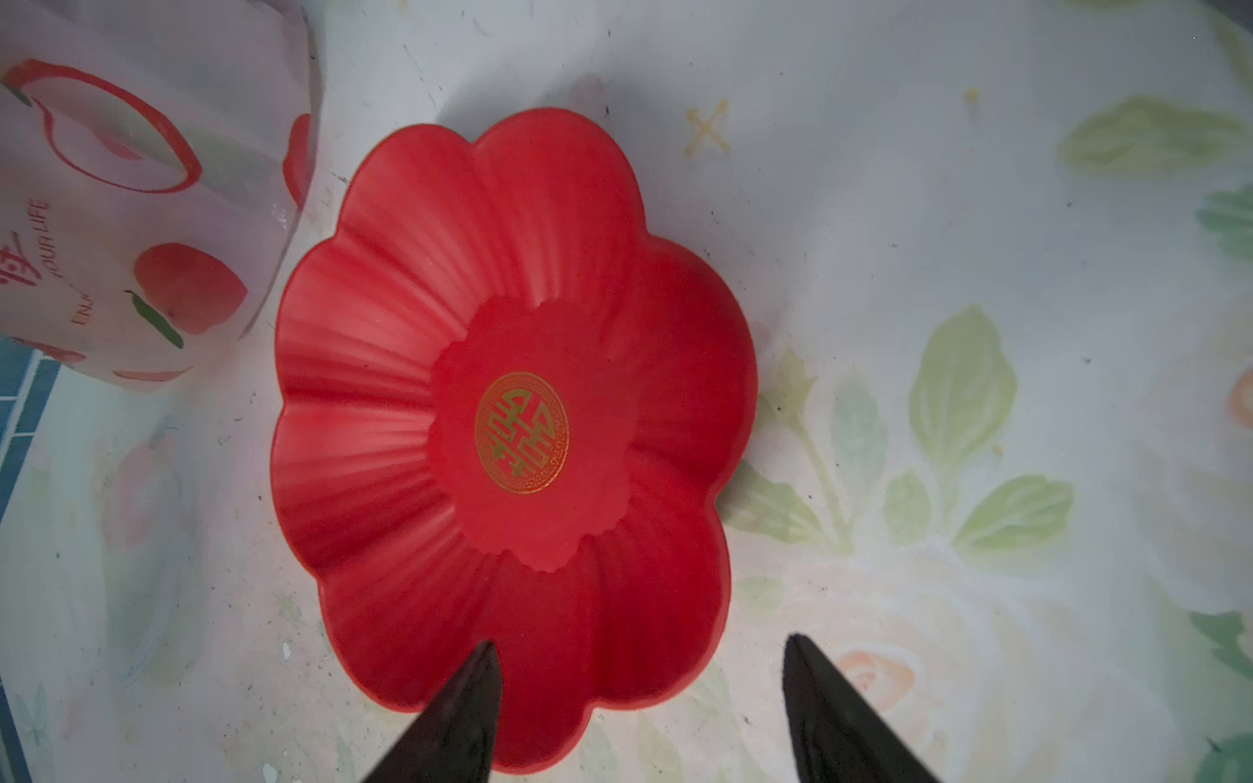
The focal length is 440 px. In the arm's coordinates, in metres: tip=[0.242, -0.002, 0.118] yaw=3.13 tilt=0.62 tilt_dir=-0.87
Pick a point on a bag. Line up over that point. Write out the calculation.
Bag: at (154, 102)
Where the gripper would land: (709, 564)
Gap right in the image ≈ -0.285 m
Gap up in the image ≈ 0.200 m
Image right, in the arm's axes = (cos(yaw), sin(yaw)) = (cos(3.13), sin(3.13)) = (-1.000, 0.012)
Image up, in the arm's axes = (-sin(yaw), cos(yaw)) = (-0.012, -1.000)
Move = gap right × image right + gap up × image up = -0.285 × (-1.000, 0.012) + 0.200 × (-0.012, -1.000) = (0.283, -0.203) m
Goal = tip + move = (0.242, -0.002) + (0.283, -0.203) = (0.525, -0.205) m
Length of the move = √(0.283² + (-0.203)²) = 0.348 m
Lined up before the move (within 0.02 m)? 0.348 ≥ 0.02, so no
